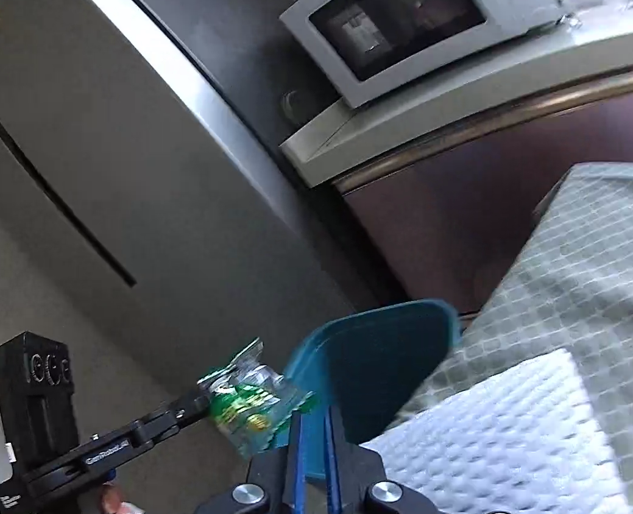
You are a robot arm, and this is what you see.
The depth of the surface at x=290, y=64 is 70 centimeters.
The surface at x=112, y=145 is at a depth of 57 centimeters.
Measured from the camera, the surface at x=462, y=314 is 65 centimeters away.
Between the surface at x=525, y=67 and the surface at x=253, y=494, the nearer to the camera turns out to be the surface at x=253, y=494.
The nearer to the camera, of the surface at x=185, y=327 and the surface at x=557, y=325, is the surface at x=557, y=325.
